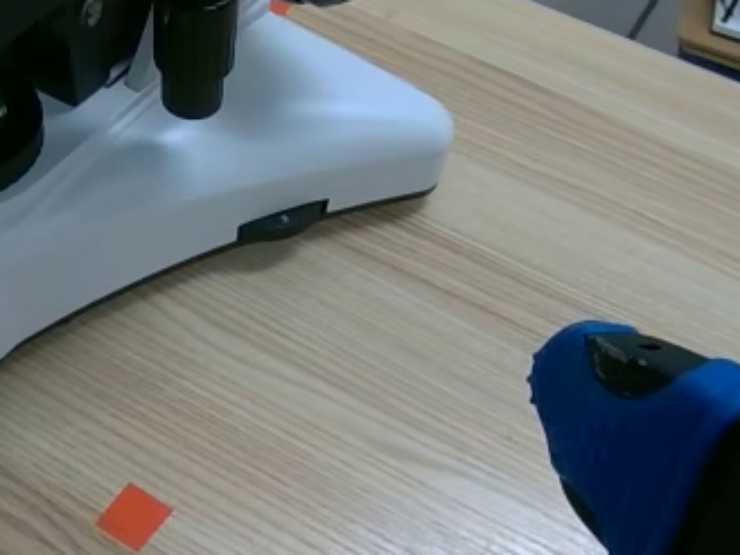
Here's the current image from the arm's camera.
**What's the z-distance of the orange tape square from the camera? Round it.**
31 cm

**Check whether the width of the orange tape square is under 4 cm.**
yes

